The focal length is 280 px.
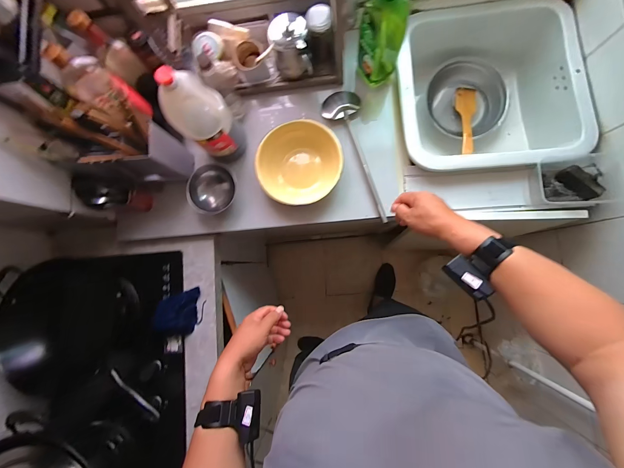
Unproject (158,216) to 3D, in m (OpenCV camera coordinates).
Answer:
(-0.472, -0.054, 0.850)

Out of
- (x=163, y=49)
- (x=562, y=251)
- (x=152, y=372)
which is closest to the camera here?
(x=163, y=49)

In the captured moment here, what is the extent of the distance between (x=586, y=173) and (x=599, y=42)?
32.2 cm

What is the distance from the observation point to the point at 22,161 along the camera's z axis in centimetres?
58.3

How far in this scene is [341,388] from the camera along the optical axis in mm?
321

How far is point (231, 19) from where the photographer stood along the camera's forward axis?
771 millimetres

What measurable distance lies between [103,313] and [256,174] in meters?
0.554

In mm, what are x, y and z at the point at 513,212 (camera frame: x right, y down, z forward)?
(532, -57, 733)

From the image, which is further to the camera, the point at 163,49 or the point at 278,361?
the point at 278,361

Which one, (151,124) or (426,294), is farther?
(426,294)

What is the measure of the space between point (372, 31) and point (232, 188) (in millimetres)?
497

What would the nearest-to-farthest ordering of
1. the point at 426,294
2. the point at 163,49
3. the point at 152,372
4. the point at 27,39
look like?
the point at 27,39 < the point at 163,49 < the point at 152,372 < the point at 426,294

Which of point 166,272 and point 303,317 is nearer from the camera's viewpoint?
point 166,272

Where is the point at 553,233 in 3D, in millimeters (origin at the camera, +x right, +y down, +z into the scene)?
(748, -1, 859)

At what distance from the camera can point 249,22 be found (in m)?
0.781

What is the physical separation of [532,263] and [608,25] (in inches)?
27.43

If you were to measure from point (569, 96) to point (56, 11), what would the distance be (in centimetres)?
123.9

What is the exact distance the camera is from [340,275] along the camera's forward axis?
153.3cm

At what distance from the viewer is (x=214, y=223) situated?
806 millimetres

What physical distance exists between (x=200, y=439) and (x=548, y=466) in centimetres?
44.1

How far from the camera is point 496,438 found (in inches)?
7.74

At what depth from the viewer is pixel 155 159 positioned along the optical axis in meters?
0.638

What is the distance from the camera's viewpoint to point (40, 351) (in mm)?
686
